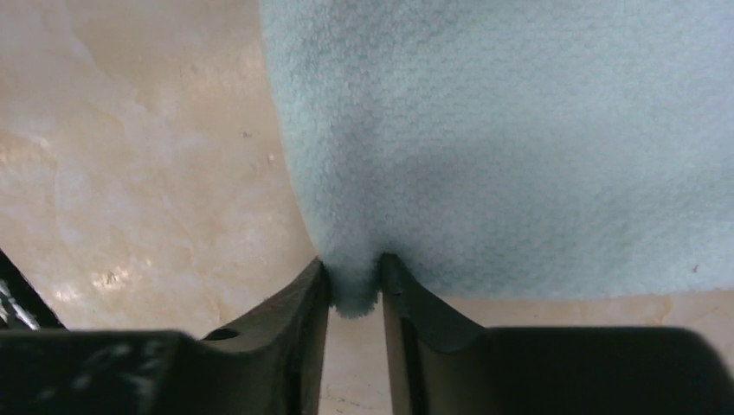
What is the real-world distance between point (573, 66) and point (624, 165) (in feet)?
0.131

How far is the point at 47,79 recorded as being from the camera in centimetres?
12.0

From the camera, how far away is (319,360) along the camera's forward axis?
0.377 ft

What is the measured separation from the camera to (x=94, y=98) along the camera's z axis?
0.123m

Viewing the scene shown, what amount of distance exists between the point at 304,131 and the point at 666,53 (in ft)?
0.388

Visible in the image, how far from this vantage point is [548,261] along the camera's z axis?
0.461 ft

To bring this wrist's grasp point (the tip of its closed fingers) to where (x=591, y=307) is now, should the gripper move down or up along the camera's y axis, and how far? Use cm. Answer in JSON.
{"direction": "down", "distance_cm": 2.4}

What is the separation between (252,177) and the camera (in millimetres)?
136

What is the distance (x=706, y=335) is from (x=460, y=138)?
0.165 m

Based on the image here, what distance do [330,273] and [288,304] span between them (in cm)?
4.2

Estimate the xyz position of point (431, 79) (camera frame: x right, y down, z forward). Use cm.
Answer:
(2.0, -4.2, 11.9)

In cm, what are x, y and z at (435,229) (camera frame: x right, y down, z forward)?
(2.5, 0.7, 13.5)

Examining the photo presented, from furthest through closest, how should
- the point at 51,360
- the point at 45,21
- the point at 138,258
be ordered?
the point at 138,258 → the point at 45,21 → the point at 51,360

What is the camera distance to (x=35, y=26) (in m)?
0.114

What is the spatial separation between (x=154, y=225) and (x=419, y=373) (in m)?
0.122

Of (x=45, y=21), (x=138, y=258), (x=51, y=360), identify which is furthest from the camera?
(x=138, y=258)

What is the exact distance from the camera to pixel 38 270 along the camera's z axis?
0.481 ft

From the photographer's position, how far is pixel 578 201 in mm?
133

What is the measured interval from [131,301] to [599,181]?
18.7 cm

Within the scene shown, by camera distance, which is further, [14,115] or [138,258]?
[138,258]

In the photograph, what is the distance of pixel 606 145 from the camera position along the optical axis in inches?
4.97

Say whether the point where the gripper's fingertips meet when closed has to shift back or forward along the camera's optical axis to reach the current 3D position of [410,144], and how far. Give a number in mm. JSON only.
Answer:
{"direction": "back", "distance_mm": 24}

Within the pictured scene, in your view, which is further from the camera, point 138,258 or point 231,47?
point 138,258

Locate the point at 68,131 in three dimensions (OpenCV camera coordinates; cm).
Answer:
(-10.2, -2.7, 12.7)

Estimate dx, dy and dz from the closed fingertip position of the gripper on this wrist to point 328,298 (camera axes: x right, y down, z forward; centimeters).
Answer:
(-1.0, 1.2, -1.3)

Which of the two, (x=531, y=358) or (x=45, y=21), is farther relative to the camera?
(x=45, y=21)

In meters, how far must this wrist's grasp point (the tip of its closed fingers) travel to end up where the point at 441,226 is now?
0.037
